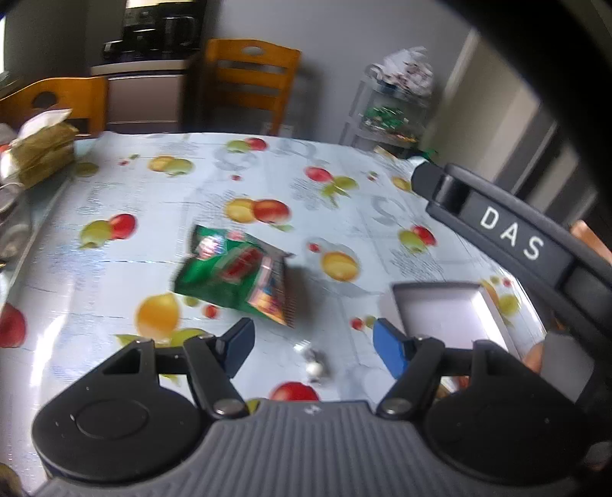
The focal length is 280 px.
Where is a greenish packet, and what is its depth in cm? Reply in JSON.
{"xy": [234, 270], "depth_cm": 26.4}
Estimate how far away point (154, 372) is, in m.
0.067
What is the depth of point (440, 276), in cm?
43.6
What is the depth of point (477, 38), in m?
1.080
